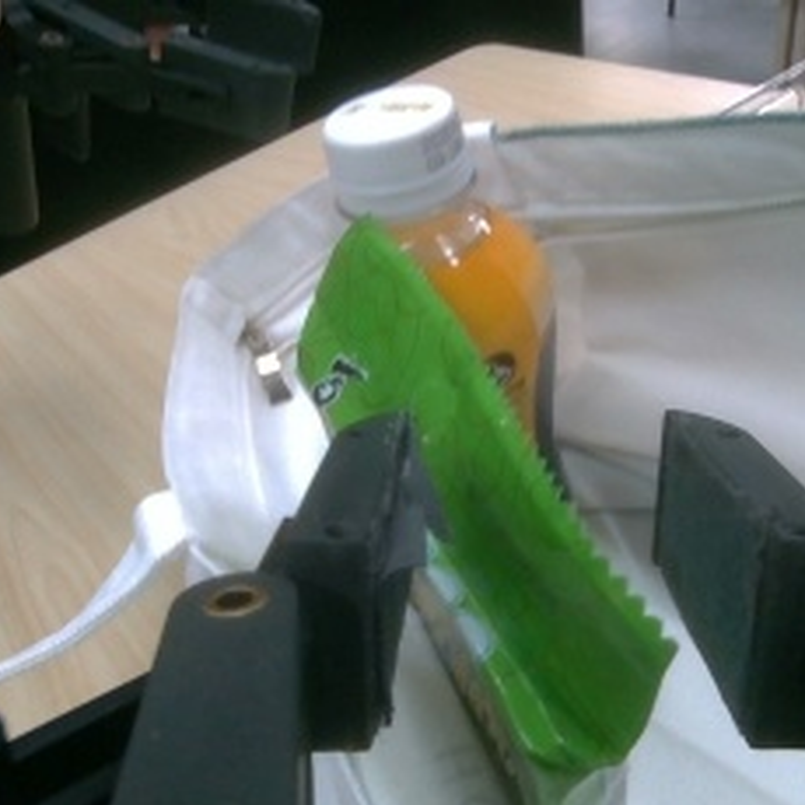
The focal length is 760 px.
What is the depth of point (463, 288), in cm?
16.9
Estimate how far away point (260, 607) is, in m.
0.07
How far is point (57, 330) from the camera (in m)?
0.45
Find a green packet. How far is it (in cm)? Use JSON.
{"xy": [554, 645], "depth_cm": 9.5}
